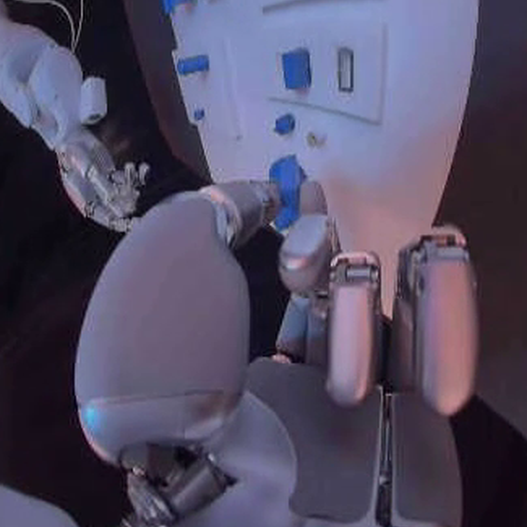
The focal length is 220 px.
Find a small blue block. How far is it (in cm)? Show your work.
Pixel: (295, 64)
Opposite edges: (296, 49), (296, 88)
Apparent size = 88 - 49 = 39 px
True size ≈ 2.5 cm
Depth = focal length · true size / apparent size = 220 · 2.5 / 39 = 14.1 cm
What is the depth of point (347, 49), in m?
0.125
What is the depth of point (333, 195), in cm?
21.1
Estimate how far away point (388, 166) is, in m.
0.149
